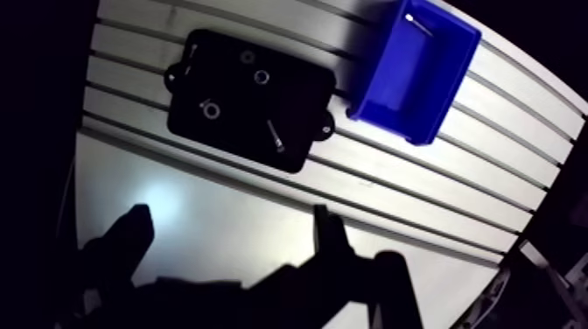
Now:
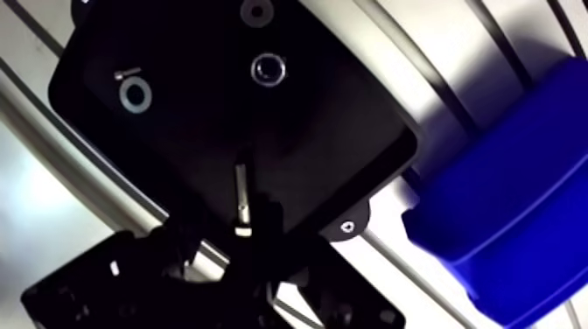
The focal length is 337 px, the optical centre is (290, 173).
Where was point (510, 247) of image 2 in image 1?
[419, 107]
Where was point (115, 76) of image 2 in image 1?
[200, 105]
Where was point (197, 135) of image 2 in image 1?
[245, 116]
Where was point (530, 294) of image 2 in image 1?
[431, 121]
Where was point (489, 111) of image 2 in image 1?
[364, 49]
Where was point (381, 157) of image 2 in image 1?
[325, 92]
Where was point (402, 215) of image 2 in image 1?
[346, 112]
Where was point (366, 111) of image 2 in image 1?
[308, 76]
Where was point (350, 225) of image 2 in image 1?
[326, 128]
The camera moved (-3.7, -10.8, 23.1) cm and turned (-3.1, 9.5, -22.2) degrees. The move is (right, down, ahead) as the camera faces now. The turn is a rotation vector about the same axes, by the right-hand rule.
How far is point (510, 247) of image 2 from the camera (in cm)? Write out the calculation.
Match in image 1: (419, 107)
Lens distortion: too large to triangulate
Estimated depth ≈ 20.7 cm
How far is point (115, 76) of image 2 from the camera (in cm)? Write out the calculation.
Match in image 1: (200, 105)
Lens distortion: too large to triangulate
Estimated depth ≈ 17.4 cm
